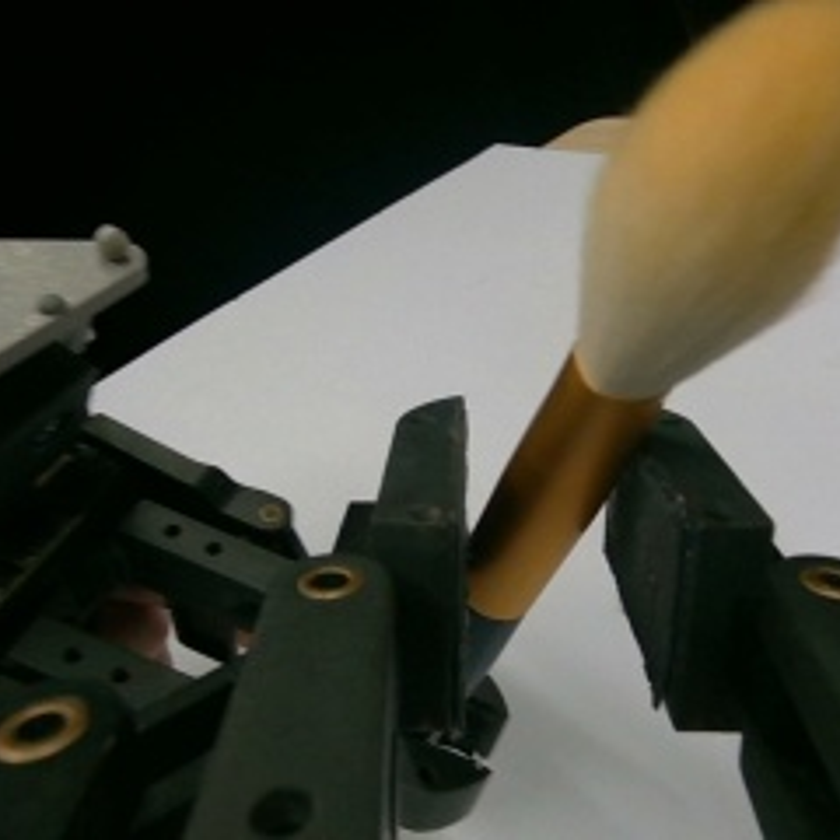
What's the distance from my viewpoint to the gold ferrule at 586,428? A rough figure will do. 0.09m
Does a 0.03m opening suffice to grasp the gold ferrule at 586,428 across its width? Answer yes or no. Yes
